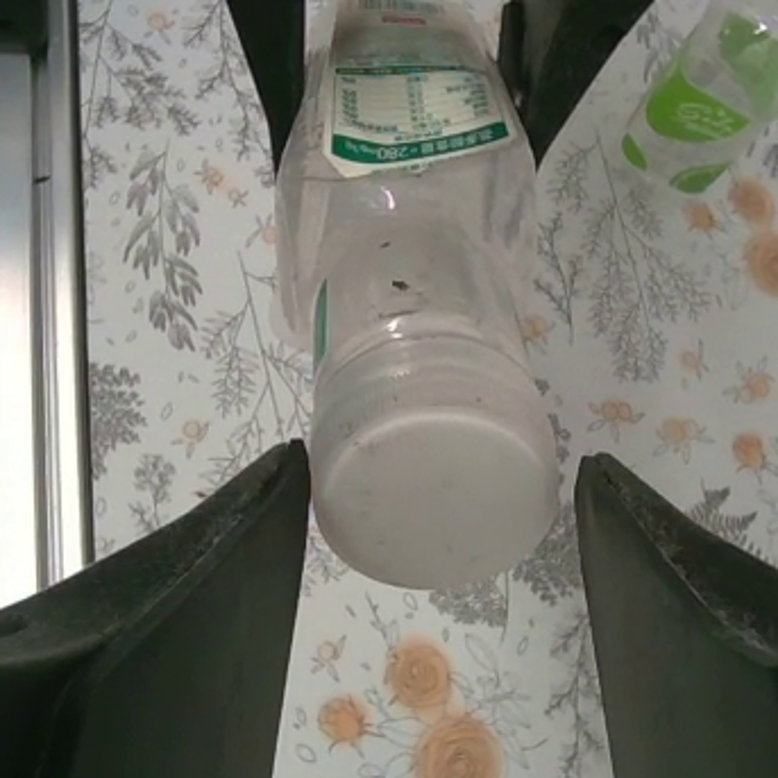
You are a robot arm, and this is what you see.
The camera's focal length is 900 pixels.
Should the white cap at pixel (434,461) go down or up in the frame in order to reach the green-tinted plastic bottle?
up
Against the green-tinted plastic bottle, is the white cap at pixel (434,461) positioned right or left in this shot?
left
With respect to the green-tinted plastic bottle, where is the white cap at pixel (434,461) in depth from the camera: farther or closer?
closer
